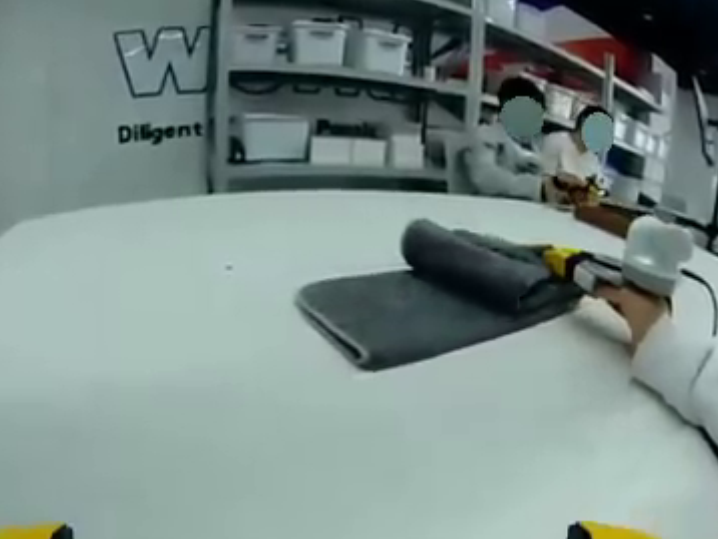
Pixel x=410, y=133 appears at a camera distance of 9.2 ft.
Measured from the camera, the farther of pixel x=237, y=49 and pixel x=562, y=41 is pixel x=562, y=41.
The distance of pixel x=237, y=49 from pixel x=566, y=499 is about 7.7 ft.
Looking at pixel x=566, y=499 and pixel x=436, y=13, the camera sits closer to pixel x=566, y=499.
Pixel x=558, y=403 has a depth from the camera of 1.0 ft.
